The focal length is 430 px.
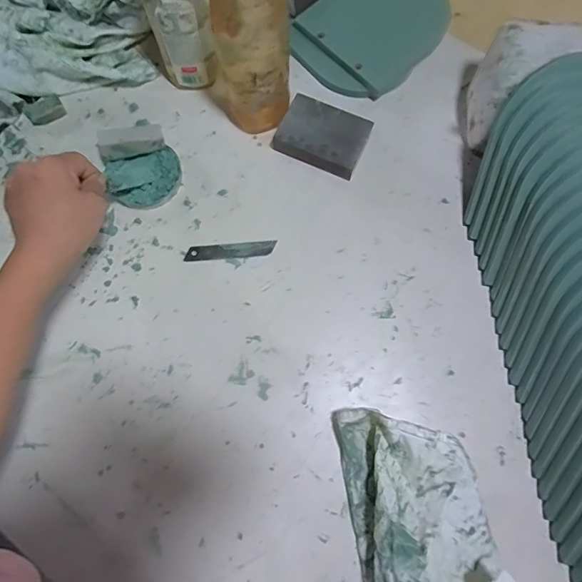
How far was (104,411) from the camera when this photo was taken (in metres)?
0.431

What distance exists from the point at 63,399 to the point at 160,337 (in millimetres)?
113

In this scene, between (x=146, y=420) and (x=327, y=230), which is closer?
(x=146, y=420)

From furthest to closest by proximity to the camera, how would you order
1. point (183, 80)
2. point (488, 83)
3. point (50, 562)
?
point (183, 80) > point (488, 83) > point (50, 562)

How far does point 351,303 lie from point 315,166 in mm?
165

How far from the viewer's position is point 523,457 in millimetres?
418

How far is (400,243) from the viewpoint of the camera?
47.7 cm

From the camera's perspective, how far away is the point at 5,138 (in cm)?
51.0

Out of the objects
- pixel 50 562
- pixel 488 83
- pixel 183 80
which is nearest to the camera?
pixel 50 562

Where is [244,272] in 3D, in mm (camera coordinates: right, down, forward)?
(-52, -20, 472)

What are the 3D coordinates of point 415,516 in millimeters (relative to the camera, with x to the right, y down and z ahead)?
(105, 191, 362)

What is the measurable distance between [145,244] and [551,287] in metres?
0.414

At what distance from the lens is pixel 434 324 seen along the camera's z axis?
45.6cm

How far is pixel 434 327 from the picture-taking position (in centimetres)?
45.6

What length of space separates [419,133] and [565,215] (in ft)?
0.695

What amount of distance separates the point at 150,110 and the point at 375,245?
1.065 ft

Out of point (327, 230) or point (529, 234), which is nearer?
point (529, 234)

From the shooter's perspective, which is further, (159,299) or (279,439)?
(159,299)

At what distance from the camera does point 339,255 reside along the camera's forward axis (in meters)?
0.477

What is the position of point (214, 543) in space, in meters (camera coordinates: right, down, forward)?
(-0.071, 0.235, 0.397)

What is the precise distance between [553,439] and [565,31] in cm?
40.4

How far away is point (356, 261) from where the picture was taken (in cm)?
47.3

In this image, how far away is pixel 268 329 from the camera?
17.98 inches
